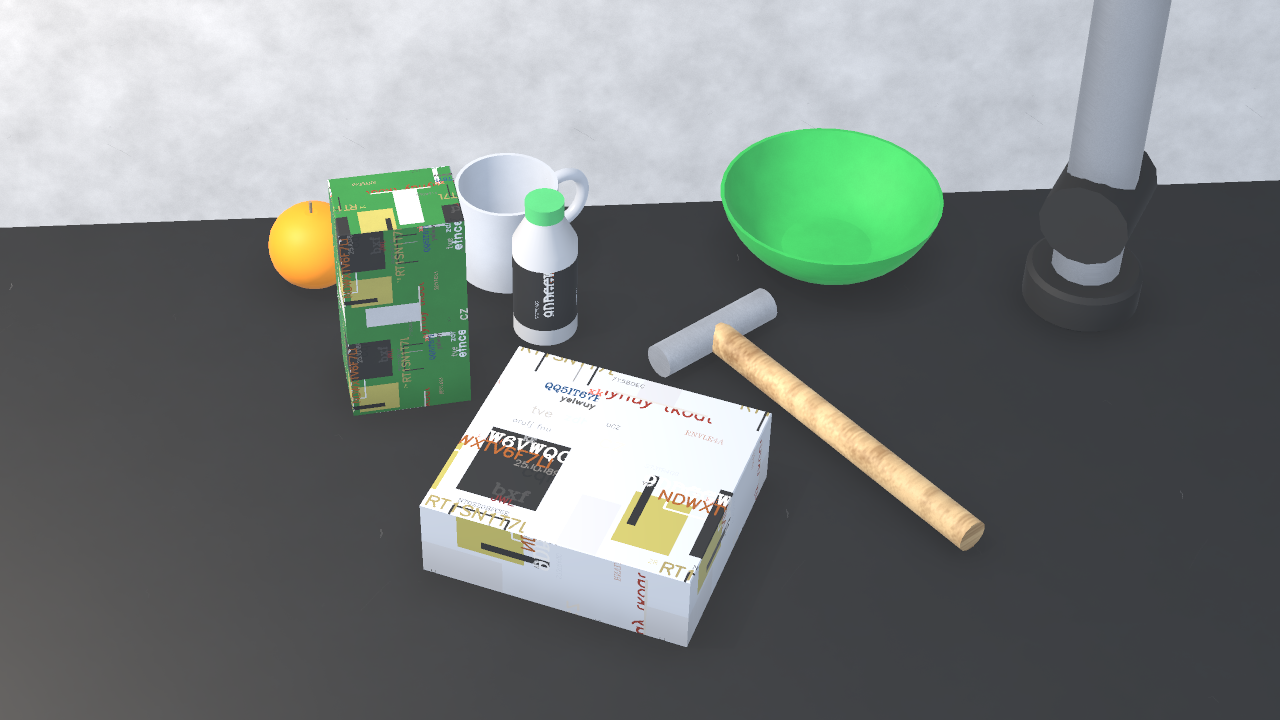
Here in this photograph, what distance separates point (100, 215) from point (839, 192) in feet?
2.65

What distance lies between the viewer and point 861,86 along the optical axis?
2.25m

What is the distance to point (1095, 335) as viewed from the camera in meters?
1.77

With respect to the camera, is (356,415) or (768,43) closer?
(356,415)

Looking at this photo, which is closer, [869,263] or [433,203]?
[433,203]

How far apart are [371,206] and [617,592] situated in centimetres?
32.8

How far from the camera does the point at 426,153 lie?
2.25m

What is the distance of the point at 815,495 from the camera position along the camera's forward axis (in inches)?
64.40

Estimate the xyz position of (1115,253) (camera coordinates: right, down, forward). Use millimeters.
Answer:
(363, -81, 1718)

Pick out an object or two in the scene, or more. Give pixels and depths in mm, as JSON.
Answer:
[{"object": "box", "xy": [597, 494], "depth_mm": 1540}]

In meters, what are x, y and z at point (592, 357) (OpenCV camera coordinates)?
(-0.037, -0.002, 1.742)

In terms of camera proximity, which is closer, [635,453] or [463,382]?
[635,453]

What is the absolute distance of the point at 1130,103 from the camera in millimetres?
1651

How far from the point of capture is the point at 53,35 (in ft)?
6.96

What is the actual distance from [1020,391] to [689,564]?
1.194ft

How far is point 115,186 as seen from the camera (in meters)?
2.25

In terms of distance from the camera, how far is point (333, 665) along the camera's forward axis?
4.941 ft

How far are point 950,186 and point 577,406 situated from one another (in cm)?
85.0
